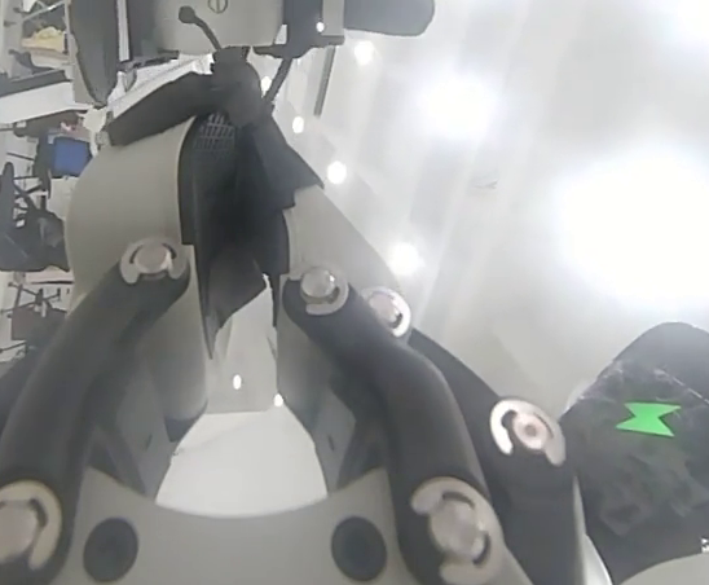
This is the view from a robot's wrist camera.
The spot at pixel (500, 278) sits 16.5 ft from the camera.
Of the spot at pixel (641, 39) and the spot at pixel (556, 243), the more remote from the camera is the spot at pixel (556, 243).
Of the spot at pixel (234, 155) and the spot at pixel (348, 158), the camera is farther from the spot at pixel (348, 158).
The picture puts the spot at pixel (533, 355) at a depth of 16.1 ft.
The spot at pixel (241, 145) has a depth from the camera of 0.4 ft.
